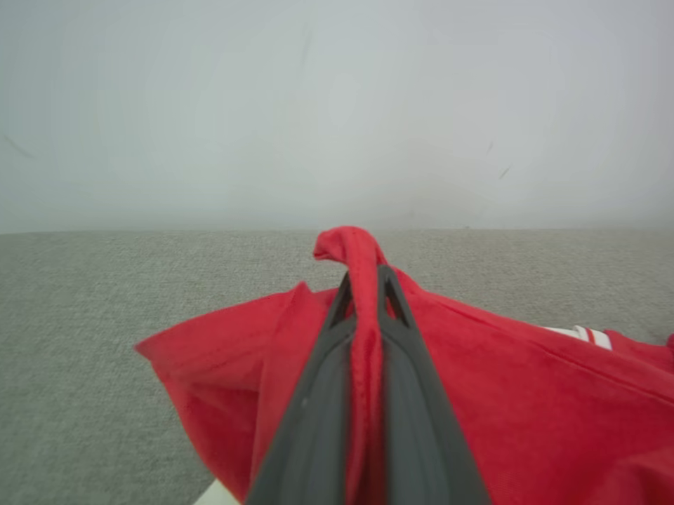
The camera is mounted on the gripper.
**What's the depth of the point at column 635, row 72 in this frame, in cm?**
Around 37.2 centimeters

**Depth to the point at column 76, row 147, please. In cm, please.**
Around 38.8 centimeters

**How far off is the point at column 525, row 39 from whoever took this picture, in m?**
Around 0.353 meters

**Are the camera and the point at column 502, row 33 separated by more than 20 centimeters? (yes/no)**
Yes

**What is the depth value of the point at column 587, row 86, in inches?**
Around 15.0 inches

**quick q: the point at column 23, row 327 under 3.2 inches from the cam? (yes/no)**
No

